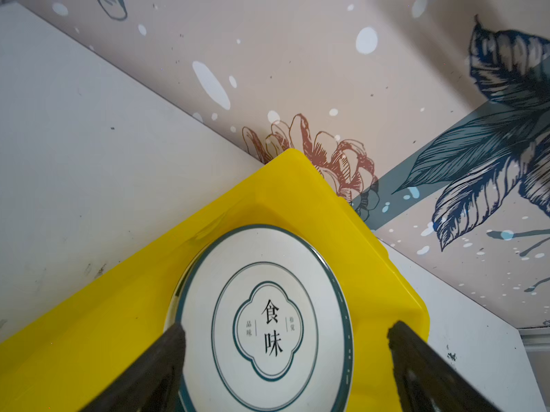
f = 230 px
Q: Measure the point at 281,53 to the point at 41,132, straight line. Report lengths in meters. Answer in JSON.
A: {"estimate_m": 0.257}
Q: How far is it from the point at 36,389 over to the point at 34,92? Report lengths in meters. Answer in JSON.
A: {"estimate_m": 0.255}
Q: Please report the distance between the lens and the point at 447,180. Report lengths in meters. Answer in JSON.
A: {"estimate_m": 0.341}
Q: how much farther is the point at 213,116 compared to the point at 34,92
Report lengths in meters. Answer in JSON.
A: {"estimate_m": 0.100}
